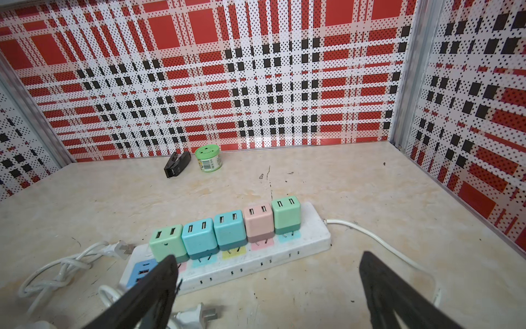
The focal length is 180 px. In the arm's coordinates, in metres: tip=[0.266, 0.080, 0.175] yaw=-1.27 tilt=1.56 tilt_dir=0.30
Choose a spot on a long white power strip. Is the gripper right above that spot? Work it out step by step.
Long white power strip: pixel (310, 227)
Going straight down, the gripper lands: below the image
Offset right in the image: about 0.058 m
Offset up in the image: about 0.147 m
Image right, in the arm's axes = (cos(yaw), sin(yaw)) = (cos(-1.27), sin(-1.27)) = (0.296, -0.955)
Image up, in the arm's axes = (-sin(yaw), cos(yaw)) = (0.955, 0.296)
Move = offset right * image right + offset up * image up = 0.058 * (0.296, -0.955) + 0.147 * (0.955, 0.296) = (0.158, -0.012) m
Goal = tip + move = (0.266, 0.080) + (0.158, -0.012) = (0.424, 0.068) m
Length of the move = sqrt(0.158^2 + (-0.012)^2) = 0.158 m
Lined up (within 0.02 m)? 0.158 >= 0.02, so no
